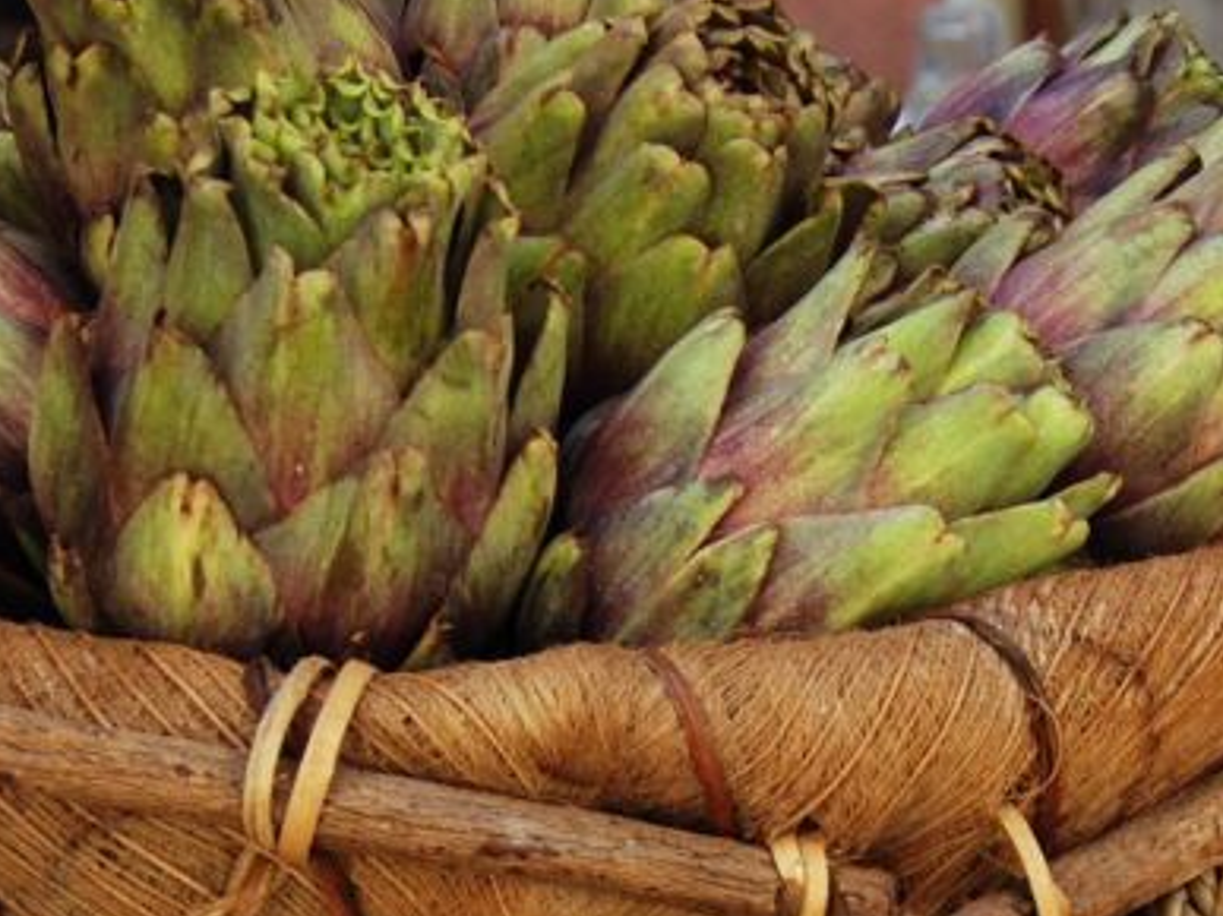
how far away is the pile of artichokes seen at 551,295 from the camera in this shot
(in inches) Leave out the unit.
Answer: 40.6
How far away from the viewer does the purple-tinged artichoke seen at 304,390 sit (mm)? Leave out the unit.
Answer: 1004
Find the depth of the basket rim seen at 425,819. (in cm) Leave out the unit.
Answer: 98.6
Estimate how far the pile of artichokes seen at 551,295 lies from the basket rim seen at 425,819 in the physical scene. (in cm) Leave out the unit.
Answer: 12.5
